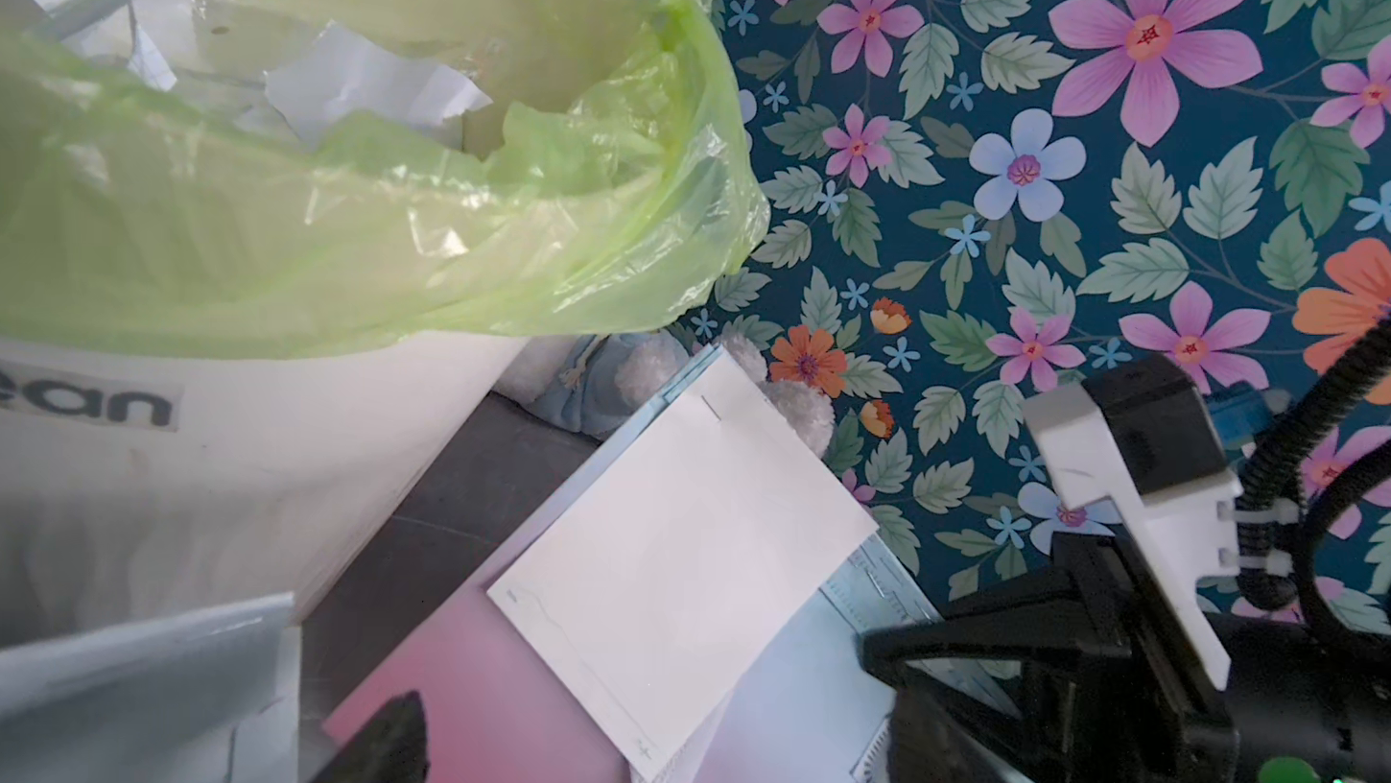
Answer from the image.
Looking through the camera, the receipt is about 23 cm away.
Lengthwise, the receipt comes in at around 12 cm.
Seen from the camera, the pink bag lies at a depth of 22 cm.
In reality, the receipt is 8 cm wide.
